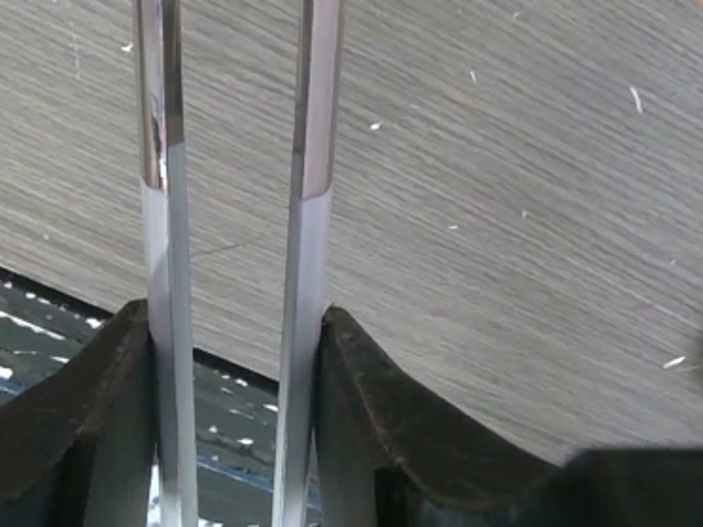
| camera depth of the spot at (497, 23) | 233 mm |
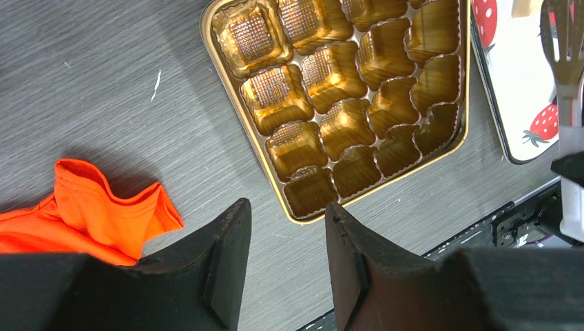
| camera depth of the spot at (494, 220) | 457 mm |
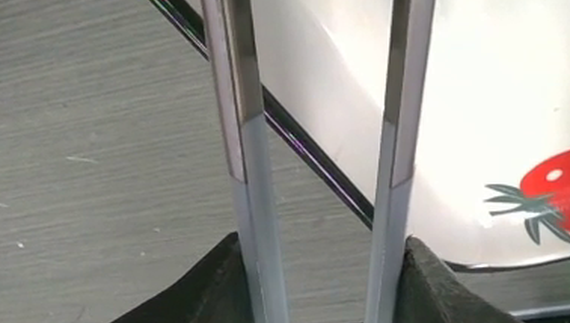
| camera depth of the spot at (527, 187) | 223 mm |
